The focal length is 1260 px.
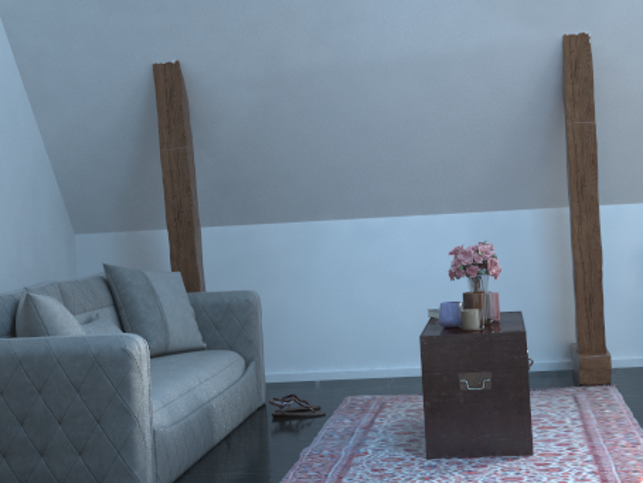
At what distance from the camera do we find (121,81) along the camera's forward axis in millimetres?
6955

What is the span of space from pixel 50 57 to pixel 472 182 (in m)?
2.48

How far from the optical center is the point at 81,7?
665cm

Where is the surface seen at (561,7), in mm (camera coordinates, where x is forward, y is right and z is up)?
(6428, 1248, 1214)

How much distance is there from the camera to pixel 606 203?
7300 mm

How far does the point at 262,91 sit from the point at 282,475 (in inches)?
104

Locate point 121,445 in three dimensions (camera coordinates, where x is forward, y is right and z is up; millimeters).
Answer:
(4439, -692, -704)

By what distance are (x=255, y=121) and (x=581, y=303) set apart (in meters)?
2.07

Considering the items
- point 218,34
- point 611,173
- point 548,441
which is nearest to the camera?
point 548,441

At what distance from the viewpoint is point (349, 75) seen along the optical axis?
6818mm

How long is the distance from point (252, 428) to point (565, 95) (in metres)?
2.39

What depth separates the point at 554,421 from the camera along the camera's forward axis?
18.7 ft

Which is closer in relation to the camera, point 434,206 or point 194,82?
point 194,82

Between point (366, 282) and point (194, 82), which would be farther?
point (366, 282)

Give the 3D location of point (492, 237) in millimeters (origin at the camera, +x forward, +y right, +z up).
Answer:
(7408, 1010, 26)

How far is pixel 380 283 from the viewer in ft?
24.6

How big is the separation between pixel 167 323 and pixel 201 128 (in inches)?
53.9

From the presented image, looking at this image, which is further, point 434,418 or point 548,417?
point 548,417

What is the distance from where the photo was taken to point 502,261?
7407 millimetres

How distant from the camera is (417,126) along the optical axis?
7.02 m

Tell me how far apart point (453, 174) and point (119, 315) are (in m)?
2.14

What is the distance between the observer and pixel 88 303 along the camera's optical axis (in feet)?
19.5

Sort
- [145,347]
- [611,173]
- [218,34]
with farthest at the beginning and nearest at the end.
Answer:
1. [611,173]
2. [218,34]
3. [145,347]
